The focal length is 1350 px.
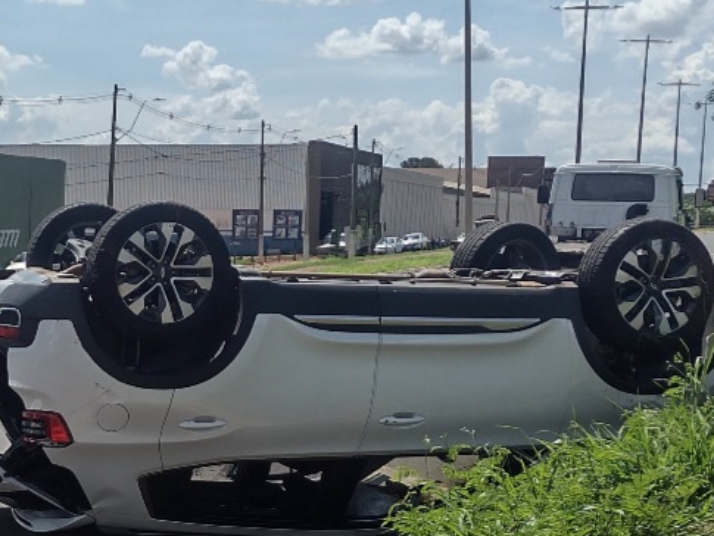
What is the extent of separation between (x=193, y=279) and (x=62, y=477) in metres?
1.16

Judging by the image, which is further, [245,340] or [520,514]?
[245,340]

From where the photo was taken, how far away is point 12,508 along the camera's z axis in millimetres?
6919

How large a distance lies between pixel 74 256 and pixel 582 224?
1462cm

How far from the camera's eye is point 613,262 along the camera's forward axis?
22.9 ft

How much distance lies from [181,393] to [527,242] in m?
3.32

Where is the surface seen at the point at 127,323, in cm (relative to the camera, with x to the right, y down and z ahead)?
(-104, 25, 607)

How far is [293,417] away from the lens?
6.35 m

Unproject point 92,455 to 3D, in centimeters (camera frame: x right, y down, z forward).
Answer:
(-122, 87, 619)

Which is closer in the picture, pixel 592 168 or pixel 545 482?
pixel 545 482

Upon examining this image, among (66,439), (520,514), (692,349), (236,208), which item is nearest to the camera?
(520,514)

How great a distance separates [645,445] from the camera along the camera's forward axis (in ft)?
17.5

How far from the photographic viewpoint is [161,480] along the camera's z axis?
6367 mm

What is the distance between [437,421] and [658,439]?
4.58 feet

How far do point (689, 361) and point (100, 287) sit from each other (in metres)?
3.15

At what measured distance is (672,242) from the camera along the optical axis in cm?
719

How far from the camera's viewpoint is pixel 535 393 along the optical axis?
6828mm

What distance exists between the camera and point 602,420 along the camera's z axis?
6.99 m

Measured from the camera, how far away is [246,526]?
6523 mm

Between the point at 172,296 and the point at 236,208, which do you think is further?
the point at 236,208

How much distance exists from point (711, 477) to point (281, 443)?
215 centimetres

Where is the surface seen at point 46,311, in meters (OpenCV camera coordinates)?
(-1.40, 0.20, 6.07)

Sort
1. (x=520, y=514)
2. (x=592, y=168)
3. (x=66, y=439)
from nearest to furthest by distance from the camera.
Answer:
1. (x=520, y=514)
2. (x=66, y=439)
3. (x=592, y=168)
